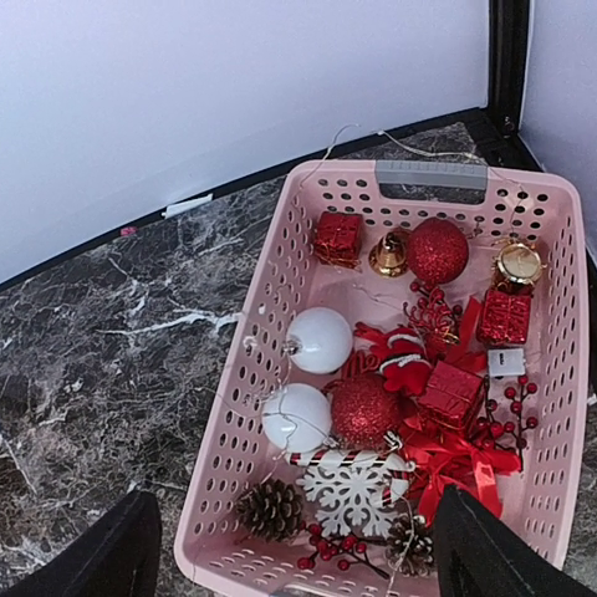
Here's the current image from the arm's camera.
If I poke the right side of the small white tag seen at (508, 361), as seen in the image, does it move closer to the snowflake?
yes
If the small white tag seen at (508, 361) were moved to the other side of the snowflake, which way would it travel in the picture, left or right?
left
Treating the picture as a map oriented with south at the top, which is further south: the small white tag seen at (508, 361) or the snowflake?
the small white tag
